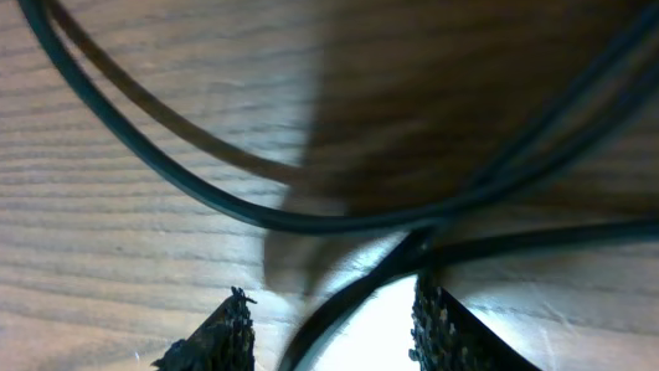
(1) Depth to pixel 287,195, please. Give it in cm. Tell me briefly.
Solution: 9.6 centimetres or so.
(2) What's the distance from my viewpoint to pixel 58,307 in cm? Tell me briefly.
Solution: About 13.3 centimetres from the camera.
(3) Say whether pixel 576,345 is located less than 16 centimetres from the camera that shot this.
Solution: Yes.
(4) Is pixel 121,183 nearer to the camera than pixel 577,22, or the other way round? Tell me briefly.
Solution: Pixel 577,22 is nearer the lens.
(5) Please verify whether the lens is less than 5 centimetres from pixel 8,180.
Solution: No.
